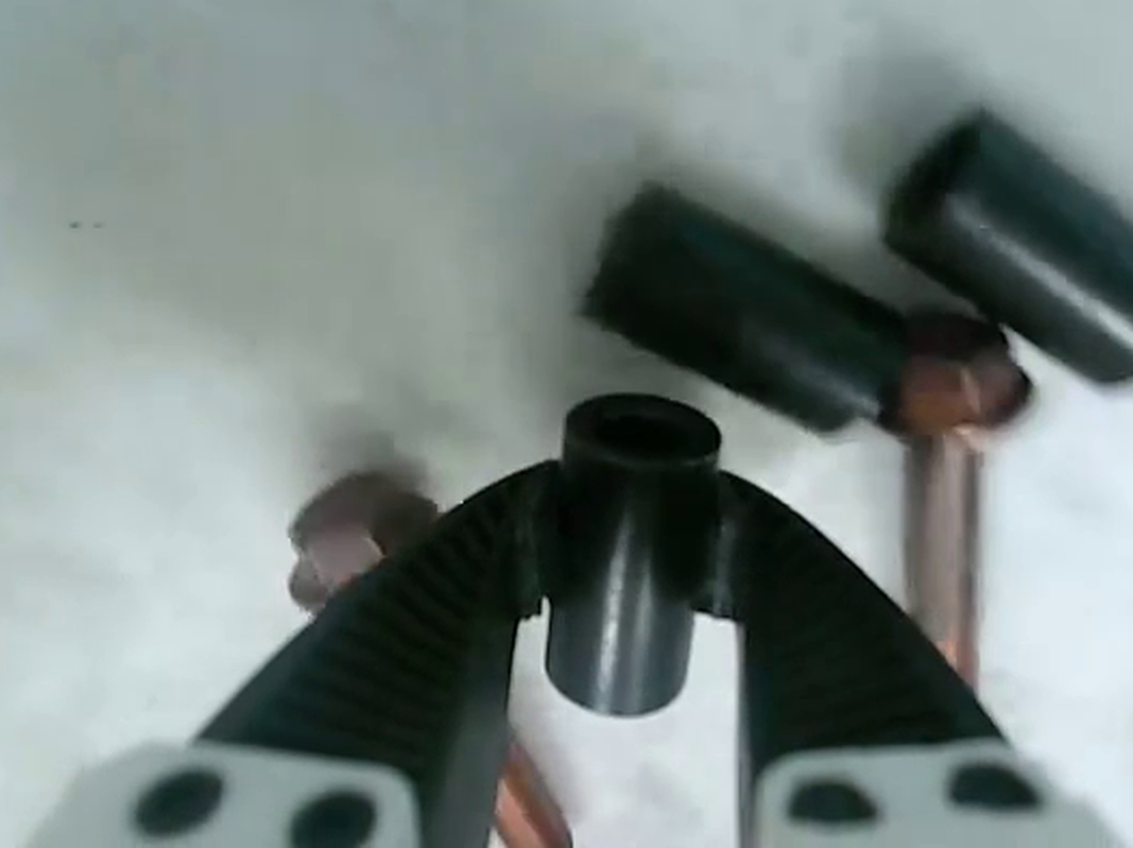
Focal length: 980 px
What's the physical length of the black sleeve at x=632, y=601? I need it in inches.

1.6 in

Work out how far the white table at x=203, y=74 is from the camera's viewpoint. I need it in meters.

0.121 m

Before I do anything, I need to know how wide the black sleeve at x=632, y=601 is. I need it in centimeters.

2.4 cm

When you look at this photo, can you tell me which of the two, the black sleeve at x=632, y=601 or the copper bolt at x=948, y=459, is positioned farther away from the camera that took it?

the copper bolt

